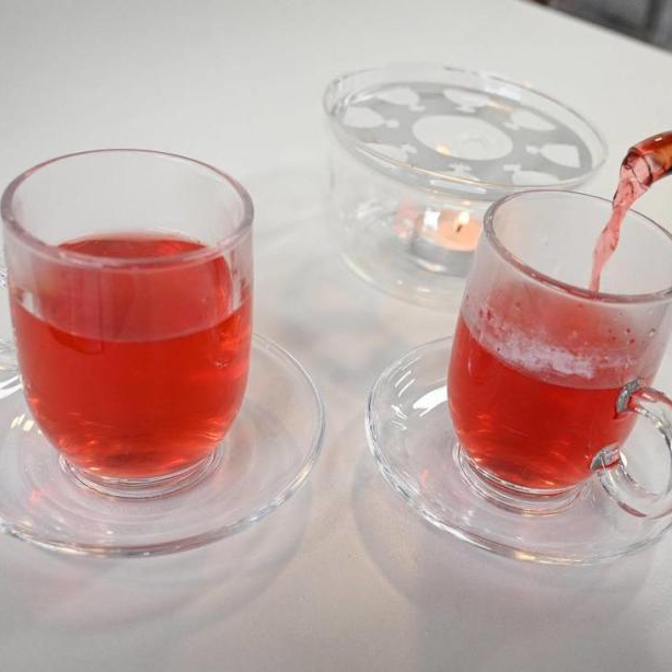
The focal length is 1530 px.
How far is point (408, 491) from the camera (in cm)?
50.7
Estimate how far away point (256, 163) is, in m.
0.70
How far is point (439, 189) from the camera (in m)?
0.60
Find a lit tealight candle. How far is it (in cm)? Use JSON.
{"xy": [445, 240], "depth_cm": 63.2}
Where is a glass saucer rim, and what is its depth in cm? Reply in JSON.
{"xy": [150, 546], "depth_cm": 46.2}
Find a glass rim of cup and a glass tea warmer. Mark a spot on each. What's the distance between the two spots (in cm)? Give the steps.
Glass rim of cup: at (126, 262), depth ≈ 44.3 cm
Glass tea warmer: at (439, 169), depth ≈ 64.7 cm
Offset in the image plane ≈ 10.8 cm
Depth offset = 64.7 - 44.3 = 20.4 cm
Distance = sqrt(offset in the image plane^2 + depth offset^2) = sqrt(10.8^2 + 20.4^2) = 23.1 cm
